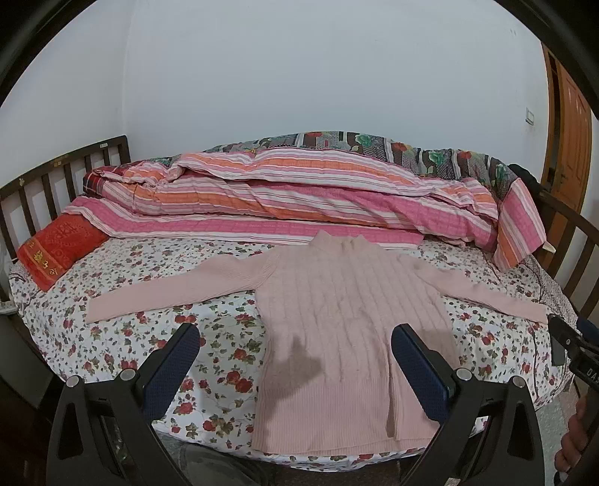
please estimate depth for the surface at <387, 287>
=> approx. 17.5 in
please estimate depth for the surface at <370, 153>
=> approx. 26.0 in
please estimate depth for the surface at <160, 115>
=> approx. 31.2 in
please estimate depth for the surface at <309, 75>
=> approx. 25.5 in
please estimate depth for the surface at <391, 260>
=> approx. 21.2 in
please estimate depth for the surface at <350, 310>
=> approx. 15.5 in
